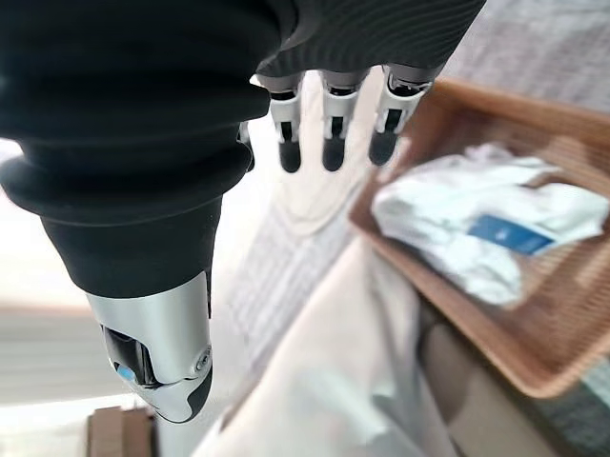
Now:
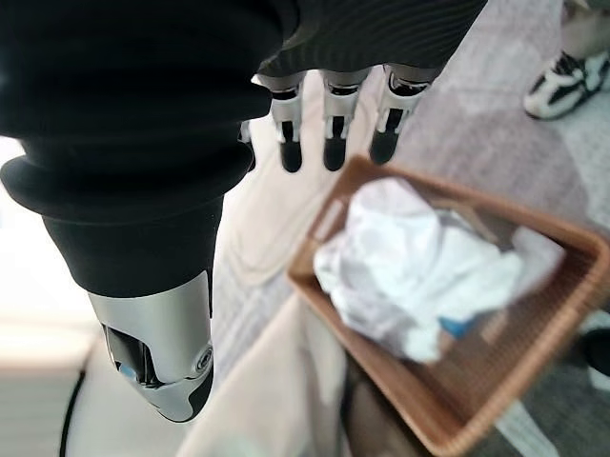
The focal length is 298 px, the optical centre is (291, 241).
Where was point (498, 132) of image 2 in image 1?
[596, 49]
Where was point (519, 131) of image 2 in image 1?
out of view
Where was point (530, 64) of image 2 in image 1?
out of view
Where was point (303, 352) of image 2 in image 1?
[374, 297]
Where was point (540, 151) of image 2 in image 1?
out of view
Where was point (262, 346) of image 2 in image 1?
[330, 291]
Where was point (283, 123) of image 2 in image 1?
on the gripper
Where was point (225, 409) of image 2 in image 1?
[302, 348]
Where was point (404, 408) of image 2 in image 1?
[490, 350]
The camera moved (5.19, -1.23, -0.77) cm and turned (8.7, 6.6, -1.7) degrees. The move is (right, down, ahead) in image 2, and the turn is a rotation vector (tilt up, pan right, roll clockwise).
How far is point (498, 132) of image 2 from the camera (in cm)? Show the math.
Same point in image 1: (596, 49)
Lens distortion: too large to triangulate
Estimated depth ≈ 60.2 cm
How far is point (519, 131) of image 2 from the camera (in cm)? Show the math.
Same point in image 1: out of view, so can't triangulate
Estimated depth ≈ 57.6 cm
